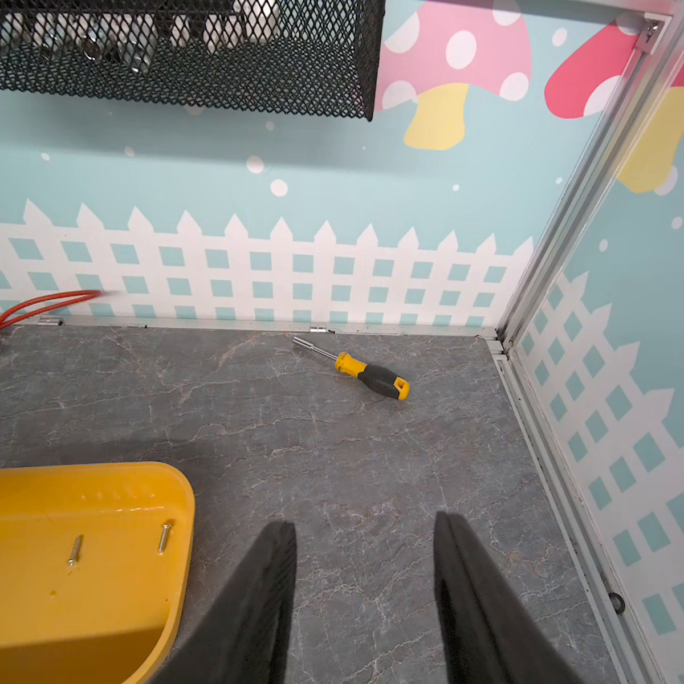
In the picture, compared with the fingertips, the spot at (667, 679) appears lower.
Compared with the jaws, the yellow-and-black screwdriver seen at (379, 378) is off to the right.
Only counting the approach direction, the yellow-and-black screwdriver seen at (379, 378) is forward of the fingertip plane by 15.1 inches.
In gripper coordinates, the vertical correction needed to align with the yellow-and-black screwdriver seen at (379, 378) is 7.9 inches down.
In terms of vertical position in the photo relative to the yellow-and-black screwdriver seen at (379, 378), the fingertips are further down.
